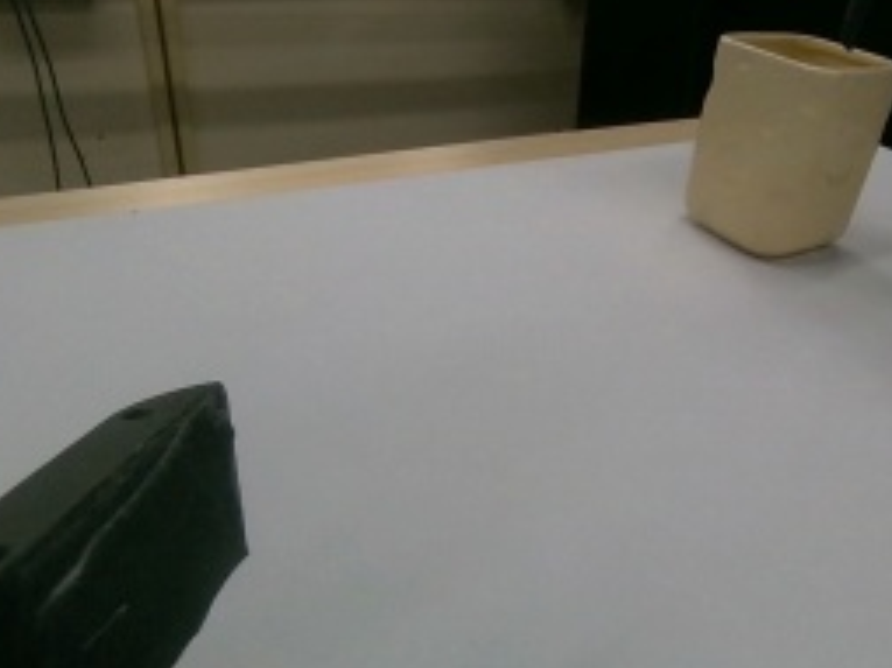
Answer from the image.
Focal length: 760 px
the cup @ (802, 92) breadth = 10 cm
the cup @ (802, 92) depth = 39 cm
